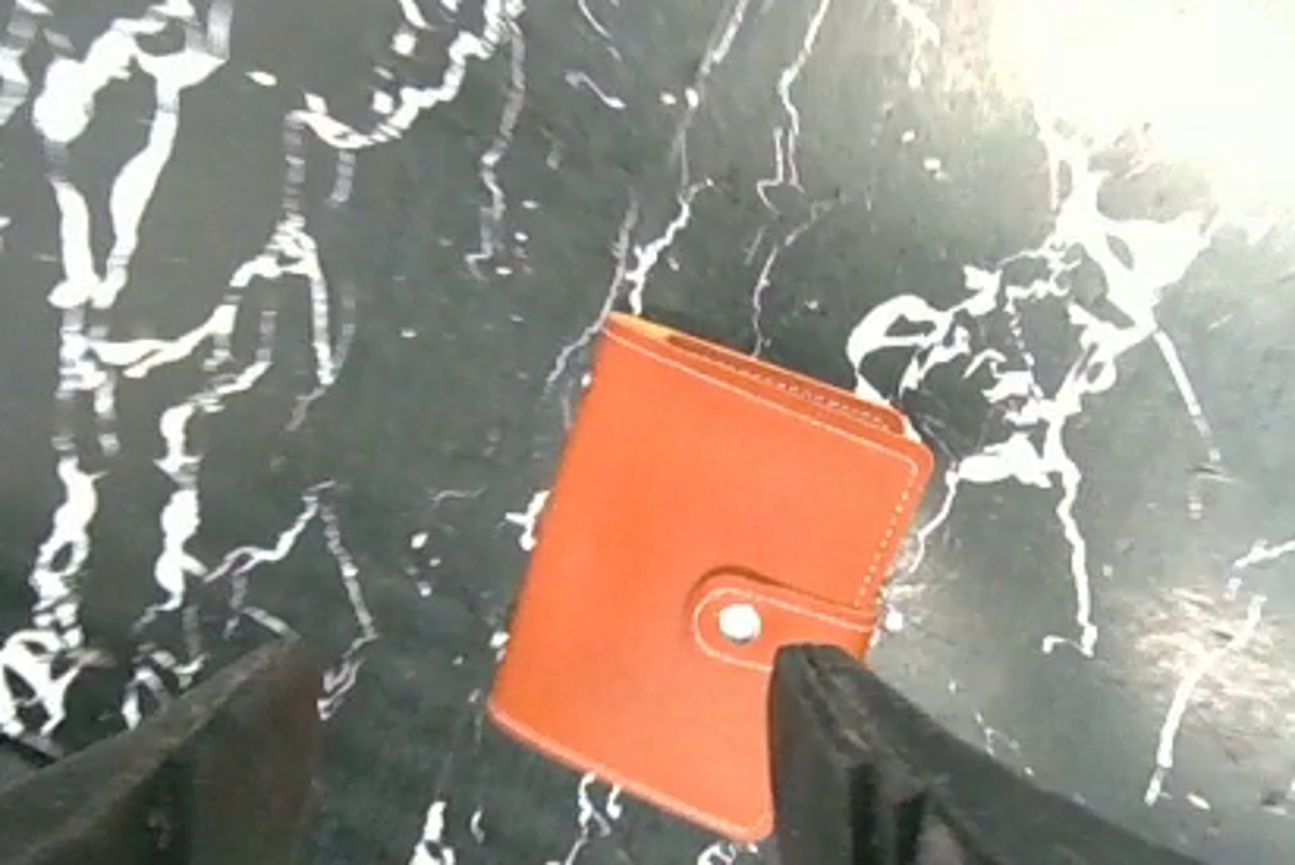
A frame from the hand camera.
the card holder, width 8.1 cm
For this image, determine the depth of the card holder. 27.4 cm
